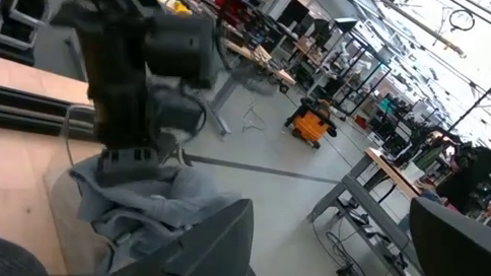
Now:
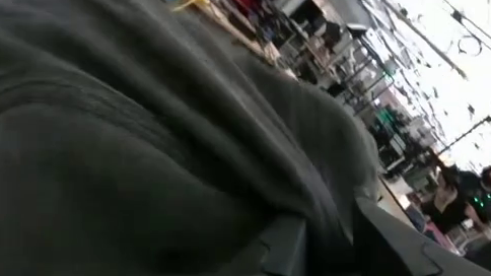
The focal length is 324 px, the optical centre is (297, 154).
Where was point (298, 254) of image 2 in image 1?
on the gripper
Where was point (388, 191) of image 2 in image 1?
[400, 178]
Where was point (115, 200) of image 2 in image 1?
out of view
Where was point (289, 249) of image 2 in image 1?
on the gripper
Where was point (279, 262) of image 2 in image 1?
on the gripper
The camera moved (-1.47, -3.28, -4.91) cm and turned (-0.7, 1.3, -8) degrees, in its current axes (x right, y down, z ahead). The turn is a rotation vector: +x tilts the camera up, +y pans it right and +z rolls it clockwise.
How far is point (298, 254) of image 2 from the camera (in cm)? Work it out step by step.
In image 1: it moves with the camera, so can't triangulate
Depth ≈ 7.0 cm
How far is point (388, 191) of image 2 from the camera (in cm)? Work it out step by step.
In image 1: (400, 178)
Lens distortion: small
Corrected for the turn = (400, 178) rotated by (0.7, -1.3, 8) degrees = (388, 187)
Disparity in y = 187 − 191 = -4 px, too small to triangulate
Depth ≈ 255.1 cm
